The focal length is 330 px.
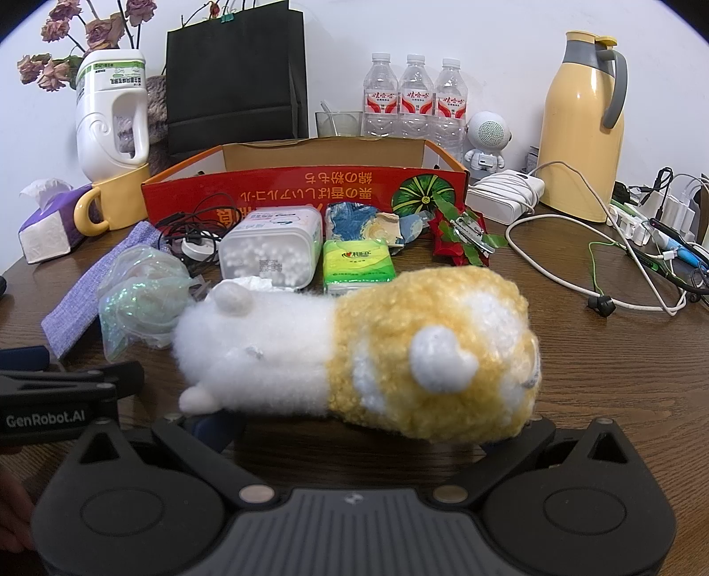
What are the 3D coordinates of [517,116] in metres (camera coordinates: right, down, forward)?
(0.319, -0.400, 0.504)

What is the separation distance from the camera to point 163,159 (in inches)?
20.74

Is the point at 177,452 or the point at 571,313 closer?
the point at 177,452

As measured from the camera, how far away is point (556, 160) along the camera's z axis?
1.261 feet

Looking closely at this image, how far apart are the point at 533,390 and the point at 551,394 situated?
0.381 feet

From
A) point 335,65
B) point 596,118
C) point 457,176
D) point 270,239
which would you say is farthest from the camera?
point 335,65

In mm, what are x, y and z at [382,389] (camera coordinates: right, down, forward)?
(6, 17, 79)

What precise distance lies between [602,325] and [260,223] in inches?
10.63

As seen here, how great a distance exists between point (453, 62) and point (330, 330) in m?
0.59

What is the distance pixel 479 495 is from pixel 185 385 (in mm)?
162

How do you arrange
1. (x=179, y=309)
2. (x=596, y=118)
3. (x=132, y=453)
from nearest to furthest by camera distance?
(x=132, y=453)
(x=179, y=309)
(x=596, y=118)

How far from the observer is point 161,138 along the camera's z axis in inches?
19.33

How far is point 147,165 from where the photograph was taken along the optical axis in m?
0.37

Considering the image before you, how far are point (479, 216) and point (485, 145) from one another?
0.34 m

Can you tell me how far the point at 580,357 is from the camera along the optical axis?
0.595ft

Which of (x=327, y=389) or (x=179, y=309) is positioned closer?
(x=327, y=389)

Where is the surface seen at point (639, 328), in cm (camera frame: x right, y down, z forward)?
(24.3, 0.8, 20.5)

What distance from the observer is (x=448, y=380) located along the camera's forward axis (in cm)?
6.7

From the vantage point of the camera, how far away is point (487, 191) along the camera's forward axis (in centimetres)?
35.6

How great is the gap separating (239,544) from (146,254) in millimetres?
183

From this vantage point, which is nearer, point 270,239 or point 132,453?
point 132,453

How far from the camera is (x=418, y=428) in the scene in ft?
0.25

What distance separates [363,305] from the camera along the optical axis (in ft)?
0.32
